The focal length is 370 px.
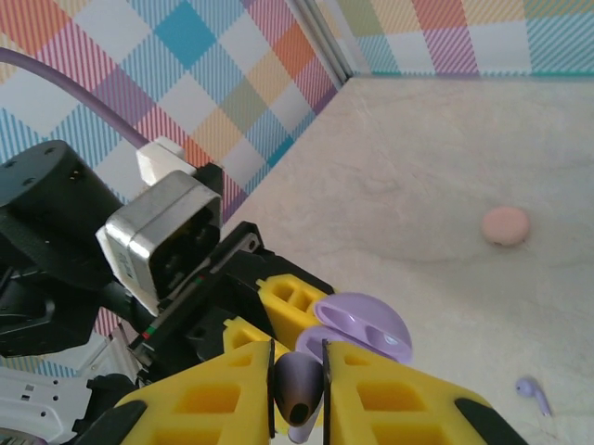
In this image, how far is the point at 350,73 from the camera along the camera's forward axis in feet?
2.91

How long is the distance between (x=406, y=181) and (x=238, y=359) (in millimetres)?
533

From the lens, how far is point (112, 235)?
5.16 inches

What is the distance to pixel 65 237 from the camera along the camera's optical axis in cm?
19.8

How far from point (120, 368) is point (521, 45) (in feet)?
2.87

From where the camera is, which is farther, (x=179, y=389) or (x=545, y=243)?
(x=545, y=243)

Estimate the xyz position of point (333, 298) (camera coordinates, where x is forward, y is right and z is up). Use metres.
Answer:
(0.165, 0.019, -0.034)

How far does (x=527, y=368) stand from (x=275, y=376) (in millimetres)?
362

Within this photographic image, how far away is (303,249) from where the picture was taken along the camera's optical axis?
1.987ft

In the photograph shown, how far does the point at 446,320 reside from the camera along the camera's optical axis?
16.22 inches

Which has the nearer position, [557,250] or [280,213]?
[557,250]

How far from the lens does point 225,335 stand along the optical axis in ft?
0.55

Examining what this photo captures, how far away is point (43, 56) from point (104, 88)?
3.66 inches

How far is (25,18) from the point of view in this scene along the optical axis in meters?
0.54

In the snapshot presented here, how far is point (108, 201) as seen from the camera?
0.694 feet

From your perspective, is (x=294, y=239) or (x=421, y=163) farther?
(x=294, y=239)

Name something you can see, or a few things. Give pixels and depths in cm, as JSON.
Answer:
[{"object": "lilac earbud", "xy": [297, 387], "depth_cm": 8.2}, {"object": "round pale pink case", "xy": [506, 225], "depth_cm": 42.2}]

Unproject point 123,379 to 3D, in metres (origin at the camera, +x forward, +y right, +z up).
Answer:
(0.487, -0.227, -0.210)
